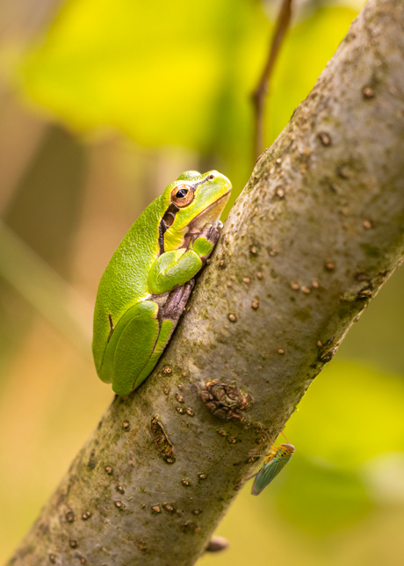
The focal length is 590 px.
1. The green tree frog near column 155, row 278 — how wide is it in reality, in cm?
1.5 centimeters or so.
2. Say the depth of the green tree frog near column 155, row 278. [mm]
It's roughly 104 millimeters from the lens.
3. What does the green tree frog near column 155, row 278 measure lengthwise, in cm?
4.3 centimeters or so.
